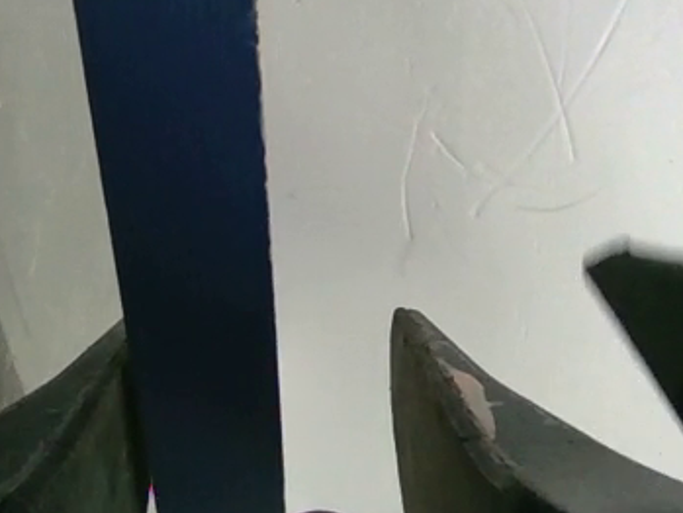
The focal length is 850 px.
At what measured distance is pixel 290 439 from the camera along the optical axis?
750 millimetres

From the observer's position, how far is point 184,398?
0.365ft

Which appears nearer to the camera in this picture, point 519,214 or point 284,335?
point 519,214

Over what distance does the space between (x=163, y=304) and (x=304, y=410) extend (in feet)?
2.098

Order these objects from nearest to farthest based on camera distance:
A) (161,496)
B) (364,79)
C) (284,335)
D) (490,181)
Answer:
(161,496), (364,79), (490,181), (284,335)

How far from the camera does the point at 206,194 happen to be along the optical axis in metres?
0.096

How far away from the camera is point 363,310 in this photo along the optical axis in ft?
2.208

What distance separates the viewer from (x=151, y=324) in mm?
105

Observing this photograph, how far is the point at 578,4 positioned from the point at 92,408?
0.518m

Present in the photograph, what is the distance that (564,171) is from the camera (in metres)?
0.615

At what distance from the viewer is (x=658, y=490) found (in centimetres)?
7.5

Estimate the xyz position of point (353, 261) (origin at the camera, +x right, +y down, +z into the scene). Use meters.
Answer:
(0.008, 0.003, 0.646)

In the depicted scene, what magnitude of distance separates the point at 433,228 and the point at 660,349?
0.369 metres

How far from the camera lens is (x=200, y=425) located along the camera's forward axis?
0.373 ft

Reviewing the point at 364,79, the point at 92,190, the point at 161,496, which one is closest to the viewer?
the point at 161,496

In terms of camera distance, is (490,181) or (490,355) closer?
(490,181)

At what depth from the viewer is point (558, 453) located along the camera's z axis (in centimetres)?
8.5

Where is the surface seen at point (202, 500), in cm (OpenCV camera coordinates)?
(-2.0, 3.5, 12.1)

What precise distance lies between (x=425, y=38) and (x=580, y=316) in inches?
10.59

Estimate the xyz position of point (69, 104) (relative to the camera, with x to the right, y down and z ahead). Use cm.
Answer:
(-6.7, -3.7, 20.2)

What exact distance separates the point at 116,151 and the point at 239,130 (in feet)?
0.046

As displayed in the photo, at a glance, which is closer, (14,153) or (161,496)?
(161,496)

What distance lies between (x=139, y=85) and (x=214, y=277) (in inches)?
1.01
